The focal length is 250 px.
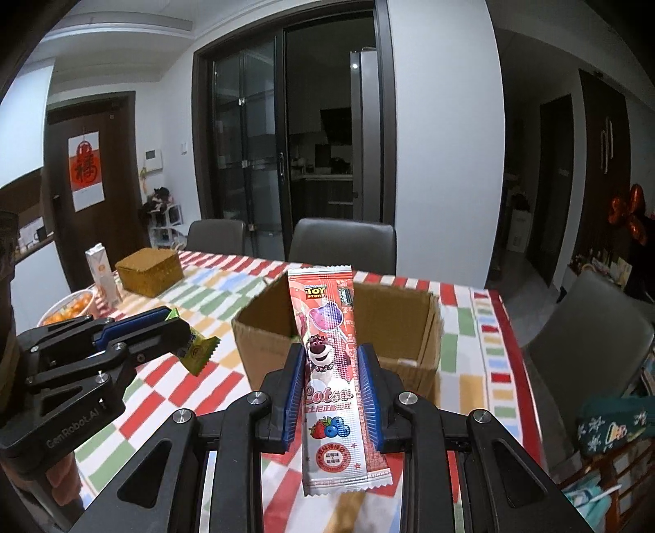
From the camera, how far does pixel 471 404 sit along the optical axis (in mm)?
312

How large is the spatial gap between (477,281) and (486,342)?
42.09 inches

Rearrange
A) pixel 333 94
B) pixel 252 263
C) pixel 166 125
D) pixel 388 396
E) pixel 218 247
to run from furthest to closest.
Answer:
pixel 333 94 > pixel 166 125 > pixel 218 247 > pixel 252 263 > pixel 388 396

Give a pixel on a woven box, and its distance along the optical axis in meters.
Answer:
[150, 271], 0.601 meters

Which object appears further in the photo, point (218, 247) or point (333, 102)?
point (333, 102)

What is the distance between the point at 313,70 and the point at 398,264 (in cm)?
324.1

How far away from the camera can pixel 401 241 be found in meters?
1.407

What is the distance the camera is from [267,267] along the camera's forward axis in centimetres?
77.9

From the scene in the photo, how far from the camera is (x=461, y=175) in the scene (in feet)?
3.646

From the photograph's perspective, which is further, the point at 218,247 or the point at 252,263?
the point at 218,247

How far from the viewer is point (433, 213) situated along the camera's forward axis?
1264 millimetres

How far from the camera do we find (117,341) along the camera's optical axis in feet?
0.294

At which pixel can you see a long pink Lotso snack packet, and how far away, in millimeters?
(330, 365), 114 millimeters

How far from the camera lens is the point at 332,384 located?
0.357 feet

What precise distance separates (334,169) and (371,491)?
12.150 ft

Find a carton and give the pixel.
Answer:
(102, 279)

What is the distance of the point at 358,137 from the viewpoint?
1.448 metres

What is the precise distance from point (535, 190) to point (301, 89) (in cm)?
354.1

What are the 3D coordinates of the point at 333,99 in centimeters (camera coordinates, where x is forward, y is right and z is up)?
(284.5, 2.5, 254.6)

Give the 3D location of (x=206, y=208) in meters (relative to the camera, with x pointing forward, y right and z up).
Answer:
(1.872, -1.046, 0.625)
